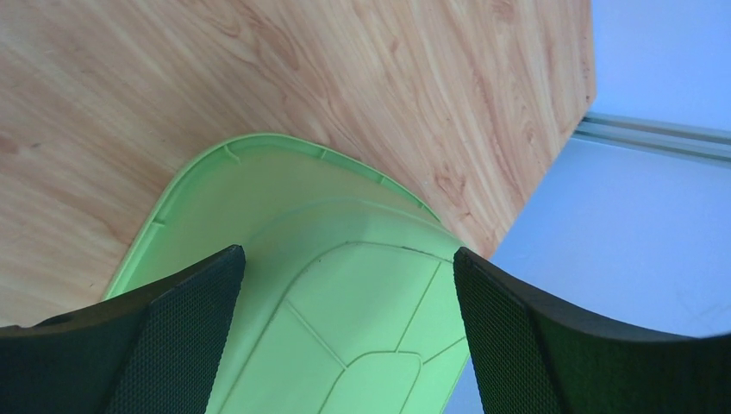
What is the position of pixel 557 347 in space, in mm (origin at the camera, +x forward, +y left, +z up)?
(69, -37, -27)

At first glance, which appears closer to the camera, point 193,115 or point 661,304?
point 193,115

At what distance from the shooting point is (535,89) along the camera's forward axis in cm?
39.3

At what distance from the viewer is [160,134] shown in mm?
177

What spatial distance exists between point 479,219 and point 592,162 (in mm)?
236

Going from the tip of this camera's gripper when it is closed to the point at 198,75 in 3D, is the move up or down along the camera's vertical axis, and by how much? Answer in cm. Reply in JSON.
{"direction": "up", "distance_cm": 8.2}

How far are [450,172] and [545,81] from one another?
6.60 inches

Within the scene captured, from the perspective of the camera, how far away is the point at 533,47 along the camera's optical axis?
0.362 metres

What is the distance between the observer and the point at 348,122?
0.810 ft

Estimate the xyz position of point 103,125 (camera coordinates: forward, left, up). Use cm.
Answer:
(16.0, 11.3, 3.5)

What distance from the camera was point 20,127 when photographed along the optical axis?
14.4 centimetres

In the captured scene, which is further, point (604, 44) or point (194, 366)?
point (604, 44)

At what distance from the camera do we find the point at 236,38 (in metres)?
0.184

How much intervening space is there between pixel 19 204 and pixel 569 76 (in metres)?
0.501

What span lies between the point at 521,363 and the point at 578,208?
0.481 m

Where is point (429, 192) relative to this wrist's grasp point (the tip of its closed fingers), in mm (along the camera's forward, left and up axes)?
(182, -66, 30)

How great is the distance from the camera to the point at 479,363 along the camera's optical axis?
0.375 ft

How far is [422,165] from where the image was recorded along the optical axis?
12.30 inches

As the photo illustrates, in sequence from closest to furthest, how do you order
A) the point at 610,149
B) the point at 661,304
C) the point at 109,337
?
the point at 109,337 → the point at 661,304 → the point at 610,149

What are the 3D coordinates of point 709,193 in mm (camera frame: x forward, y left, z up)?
(428, -405, 13)

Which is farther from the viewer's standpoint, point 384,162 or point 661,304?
point 661,304

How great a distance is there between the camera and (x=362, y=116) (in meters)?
0.253

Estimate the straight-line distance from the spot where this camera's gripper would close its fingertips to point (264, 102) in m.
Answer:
0.106

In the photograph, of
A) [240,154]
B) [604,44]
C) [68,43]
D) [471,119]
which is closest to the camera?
[68,43]

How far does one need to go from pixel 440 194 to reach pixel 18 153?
0.947 feet

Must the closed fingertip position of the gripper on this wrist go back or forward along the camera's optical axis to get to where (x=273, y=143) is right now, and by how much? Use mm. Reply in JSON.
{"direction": "forward", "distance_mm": 67}

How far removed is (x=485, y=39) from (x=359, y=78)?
139 mm
